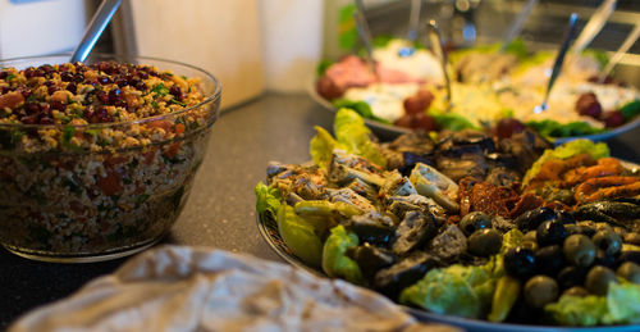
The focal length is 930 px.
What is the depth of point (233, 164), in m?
0.946
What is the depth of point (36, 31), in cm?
88.1
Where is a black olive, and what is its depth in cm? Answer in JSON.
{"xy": [534, 218], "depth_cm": 66.0}
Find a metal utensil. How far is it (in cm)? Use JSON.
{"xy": [558, 62], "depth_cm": 101.7}
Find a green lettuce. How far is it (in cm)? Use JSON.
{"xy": [453, 291], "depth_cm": 59.8}
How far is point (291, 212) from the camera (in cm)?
67.4
